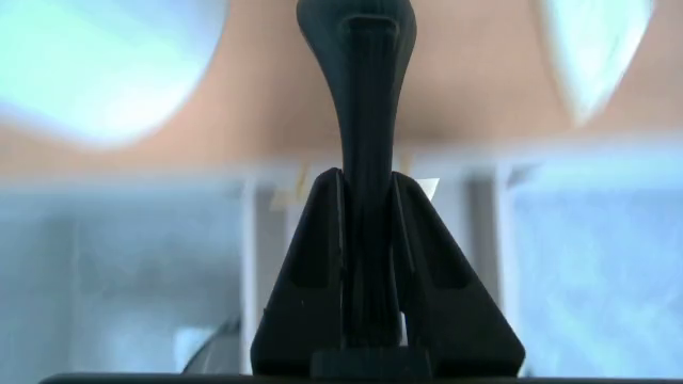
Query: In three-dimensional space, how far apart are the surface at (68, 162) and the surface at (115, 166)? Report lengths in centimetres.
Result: 4.2
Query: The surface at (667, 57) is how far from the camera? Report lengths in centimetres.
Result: 19.8
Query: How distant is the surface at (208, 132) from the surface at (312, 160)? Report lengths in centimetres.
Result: 7.7
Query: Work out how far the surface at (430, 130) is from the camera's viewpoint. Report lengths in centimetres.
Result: 21.7
